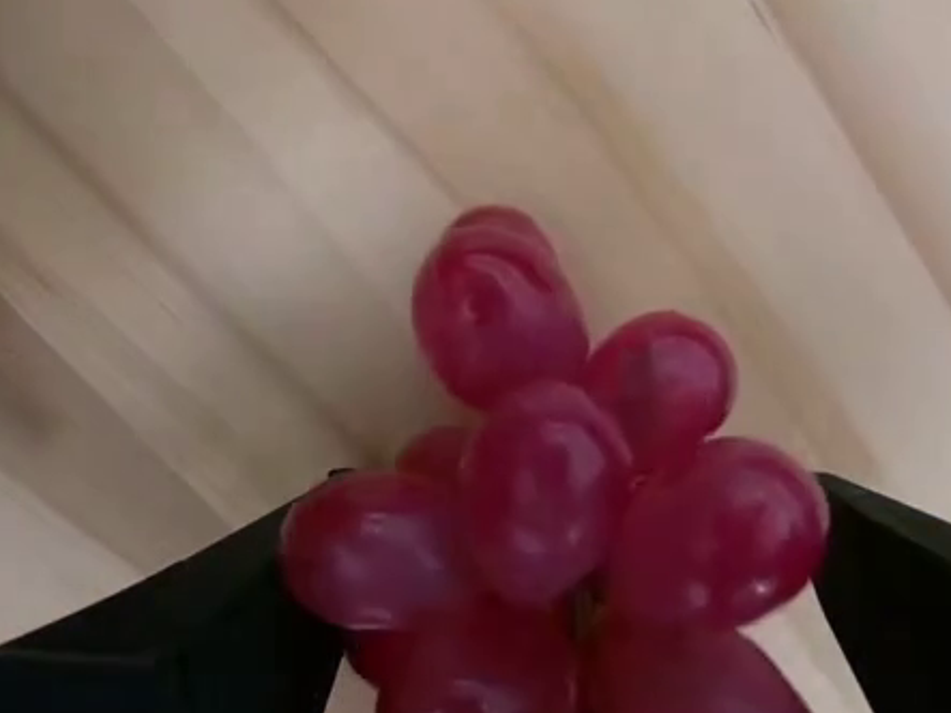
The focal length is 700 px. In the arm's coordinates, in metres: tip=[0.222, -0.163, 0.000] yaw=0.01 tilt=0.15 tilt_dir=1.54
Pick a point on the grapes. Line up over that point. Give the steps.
Grapes: at (554, 503)
Going straight down, the gripper lands at: (593, 494)
Offset right in the picture ≈ -0.008 m
Offset up in the picture ≈ 0.012 m
Picture right, in the arm's axes = (cos(yaw), sin(yaw)) = (cos(0.01), sin(0.01)) = (1.000, 0.010)
Picture up, in the arm's axes = (-sin(yaw), cos(yaw)) = (-0.010, 1.000)
Move = offset right * picture right + offset up * picture up = -0.008 * (1.000, 0.010) + 0.012 * (-0.010, 1.000) = (-0.008, 0.012) m
New position = tip + move = (0.222, -0.163) + (-0.008, 0.012) = (0.214, -0.151) m
Length of the move = sqrt((-0.008)^2 + 0.012^2) = 0.014 m
Lined up to begin with (within 0.02 m)? 0.014 < 0.02, so yes
